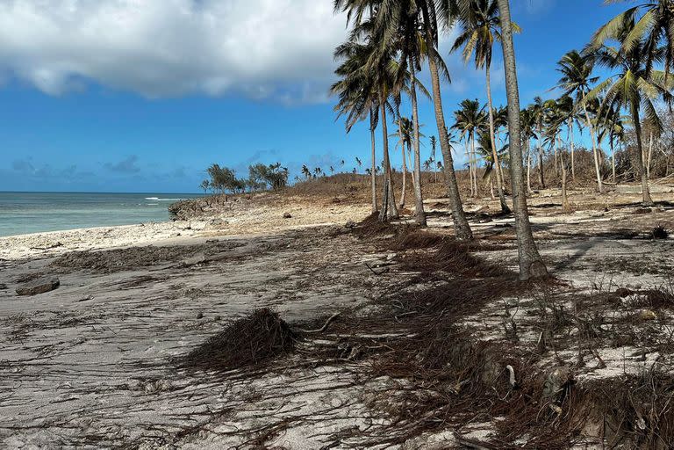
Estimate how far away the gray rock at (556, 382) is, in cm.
298.6
